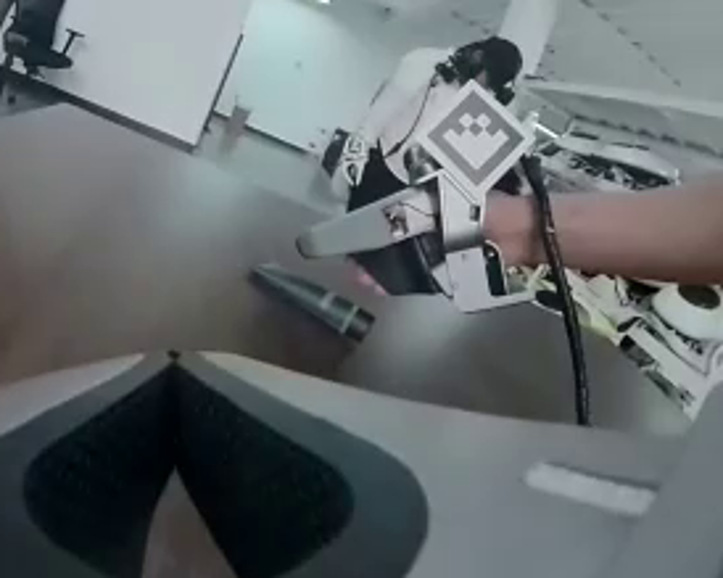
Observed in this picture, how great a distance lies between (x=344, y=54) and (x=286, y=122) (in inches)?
50.39

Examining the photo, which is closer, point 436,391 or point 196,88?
point 436,391

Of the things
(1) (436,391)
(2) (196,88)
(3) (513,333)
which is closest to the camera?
(1) (436,391)

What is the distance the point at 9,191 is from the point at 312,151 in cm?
581.9

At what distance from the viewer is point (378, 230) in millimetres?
329

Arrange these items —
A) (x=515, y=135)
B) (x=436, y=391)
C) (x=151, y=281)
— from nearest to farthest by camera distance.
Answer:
(x=151, y=281)
(x=515, y=135)
(x=436, y=391)

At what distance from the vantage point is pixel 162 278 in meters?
0.26

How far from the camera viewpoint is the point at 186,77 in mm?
2772

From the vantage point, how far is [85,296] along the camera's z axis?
0.20 metres

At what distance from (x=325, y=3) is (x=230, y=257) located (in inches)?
223.27

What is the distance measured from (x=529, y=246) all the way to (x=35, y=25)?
3.58m

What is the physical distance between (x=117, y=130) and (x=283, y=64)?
5.28 meters

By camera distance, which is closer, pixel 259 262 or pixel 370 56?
pixel 259 262

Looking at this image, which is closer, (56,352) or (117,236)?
(56,352)

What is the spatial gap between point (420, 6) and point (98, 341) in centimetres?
489.5

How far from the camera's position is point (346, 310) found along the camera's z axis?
1.078ft

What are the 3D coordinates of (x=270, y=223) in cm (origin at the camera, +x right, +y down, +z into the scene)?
(-10.4, -7.6, 47.3)

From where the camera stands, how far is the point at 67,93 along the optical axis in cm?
245.2

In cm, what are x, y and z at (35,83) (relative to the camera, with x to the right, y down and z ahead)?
(-267.3, -167.0, 227.9)

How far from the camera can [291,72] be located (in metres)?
4.99

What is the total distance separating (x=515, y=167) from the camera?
340mm

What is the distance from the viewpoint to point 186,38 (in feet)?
8.52

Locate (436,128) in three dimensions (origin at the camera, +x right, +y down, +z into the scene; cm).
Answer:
(6.2, -11.4, 30.0)
